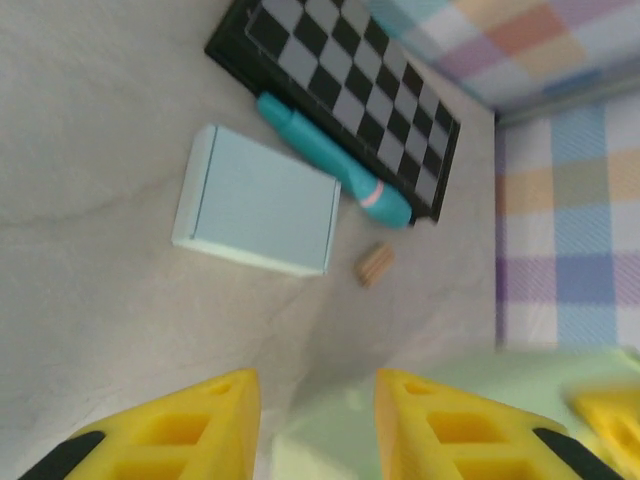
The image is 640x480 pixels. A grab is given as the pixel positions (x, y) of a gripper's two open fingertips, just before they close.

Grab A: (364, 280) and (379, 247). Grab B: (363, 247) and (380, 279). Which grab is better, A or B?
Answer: B

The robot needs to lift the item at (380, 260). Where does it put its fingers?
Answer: [[363, 245], [380, 280]]

